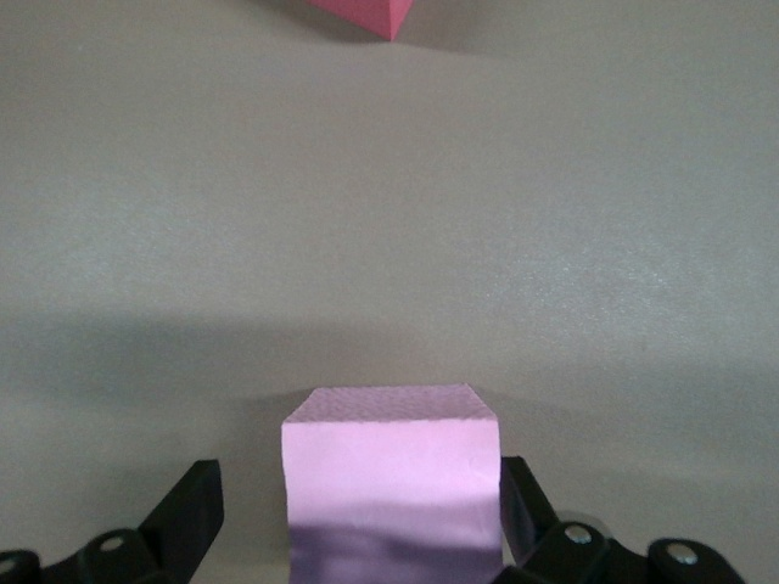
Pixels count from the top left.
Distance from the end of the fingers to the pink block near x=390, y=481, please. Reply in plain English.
Distance from the claw tips to the pink block near x=390, y=481 is estimated at 0.045 m.

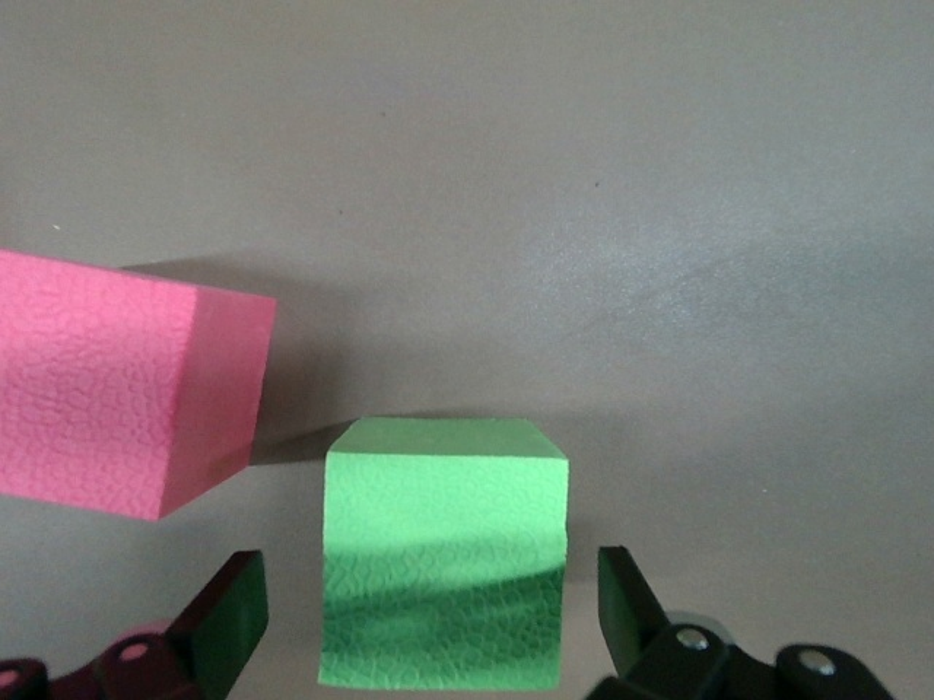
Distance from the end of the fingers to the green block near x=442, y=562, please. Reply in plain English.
Distance from the claw tips to the green block near x=442, y=562 is estimated at 0.025 m.

